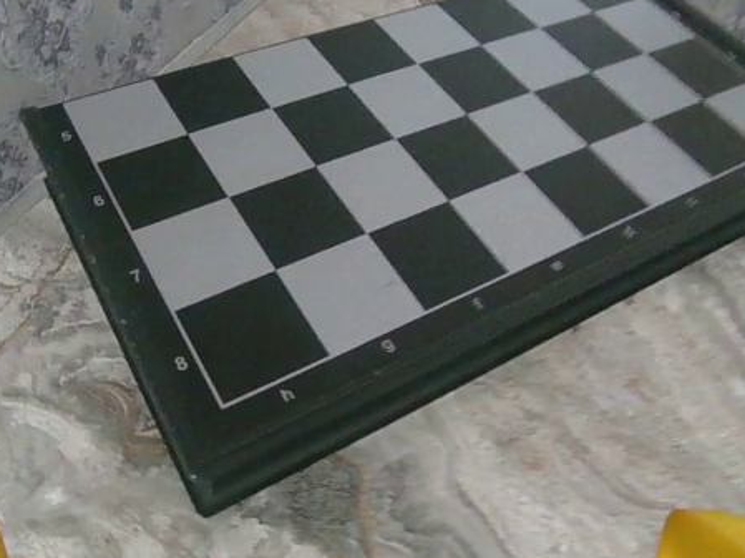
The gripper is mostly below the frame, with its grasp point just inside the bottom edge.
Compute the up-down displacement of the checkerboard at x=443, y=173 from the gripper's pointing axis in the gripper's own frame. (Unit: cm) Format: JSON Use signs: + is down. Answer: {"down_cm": -0.3}
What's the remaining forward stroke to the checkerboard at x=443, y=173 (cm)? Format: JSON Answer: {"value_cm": 20.5}
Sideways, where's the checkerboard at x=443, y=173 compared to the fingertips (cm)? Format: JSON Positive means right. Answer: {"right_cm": 4.9}
